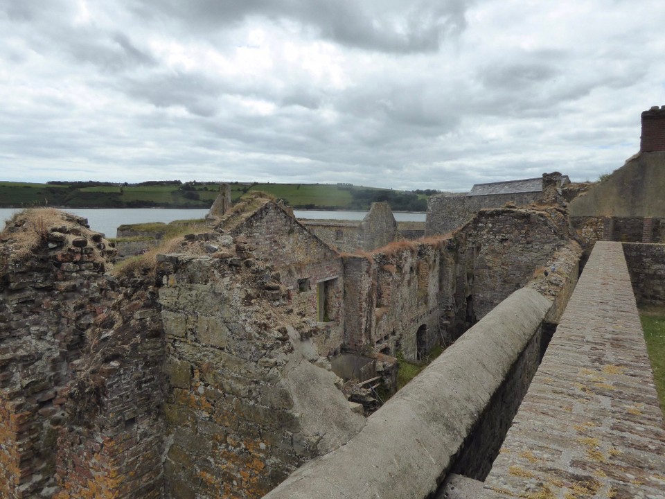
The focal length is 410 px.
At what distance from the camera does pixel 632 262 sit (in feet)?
40.1

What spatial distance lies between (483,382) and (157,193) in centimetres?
6727

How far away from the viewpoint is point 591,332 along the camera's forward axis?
4.44m

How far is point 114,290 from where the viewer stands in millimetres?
4961

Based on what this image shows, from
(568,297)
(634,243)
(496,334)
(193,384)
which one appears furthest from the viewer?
(634,243)

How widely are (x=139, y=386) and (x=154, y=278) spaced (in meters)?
1.14

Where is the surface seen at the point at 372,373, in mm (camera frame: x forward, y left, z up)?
(14195, -1373, -4264)

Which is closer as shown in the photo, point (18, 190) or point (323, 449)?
point (323, 449)

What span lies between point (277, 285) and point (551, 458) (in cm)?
286

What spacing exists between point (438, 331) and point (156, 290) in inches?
646

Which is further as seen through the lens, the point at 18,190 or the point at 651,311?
the point at 18,190

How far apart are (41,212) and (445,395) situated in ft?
19.7

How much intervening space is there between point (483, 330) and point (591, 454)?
3.02 meters

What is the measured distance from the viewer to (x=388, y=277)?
15867 millimetres

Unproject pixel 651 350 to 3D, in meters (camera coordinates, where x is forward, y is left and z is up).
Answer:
(7.74, -6.00, -1.90)

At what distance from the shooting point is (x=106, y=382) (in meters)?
4.15

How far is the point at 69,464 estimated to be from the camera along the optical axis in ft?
15.1

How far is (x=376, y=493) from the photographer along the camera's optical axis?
2.56 m

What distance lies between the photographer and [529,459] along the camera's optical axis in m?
2.25

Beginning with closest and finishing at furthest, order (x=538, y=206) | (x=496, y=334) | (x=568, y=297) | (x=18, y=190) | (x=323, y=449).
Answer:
(x=323, y=449) → (x=496, y=334) → (x=568, y=297) → (x=538, y=206) → (x=18, y=190)

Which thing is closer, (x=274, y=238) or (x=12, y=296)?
(x=12, y=296)

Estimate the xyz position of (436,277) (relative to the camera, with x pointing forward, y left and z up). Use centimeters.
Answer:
(1834, -461, -125)

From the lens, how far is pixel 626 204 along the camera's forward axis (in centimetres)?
1717
